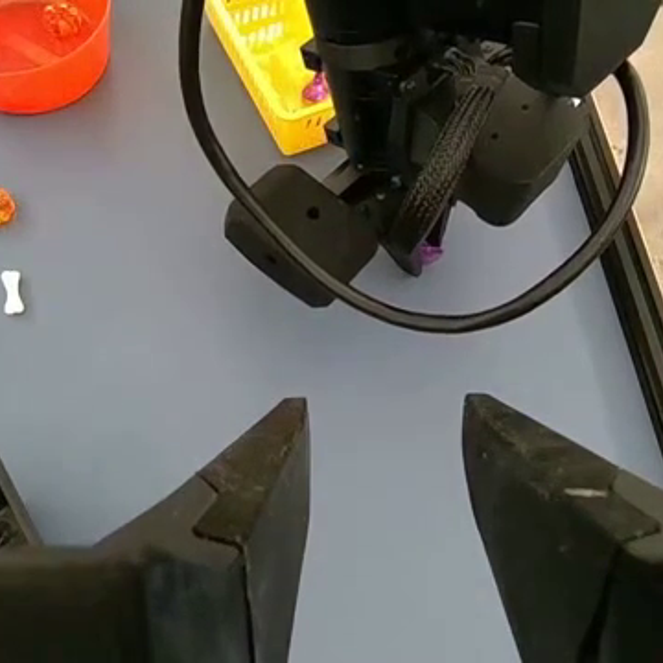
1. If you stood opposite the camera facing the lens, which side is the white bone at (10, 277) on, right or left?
right
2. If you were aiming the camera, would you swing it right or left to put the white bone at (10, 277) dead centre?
left
